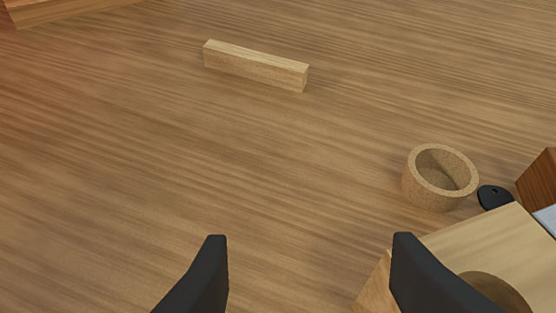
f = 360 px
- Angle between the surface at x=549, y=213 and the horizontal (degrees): 1
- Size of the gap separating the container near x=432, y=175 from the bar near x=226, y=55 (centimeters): 11
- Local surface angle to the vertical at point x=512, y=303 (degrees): 0
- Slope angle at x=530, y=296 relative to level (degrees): 1
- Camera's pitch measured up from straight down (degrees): 42
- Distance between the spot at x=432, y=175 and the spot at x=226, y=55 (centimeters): 20
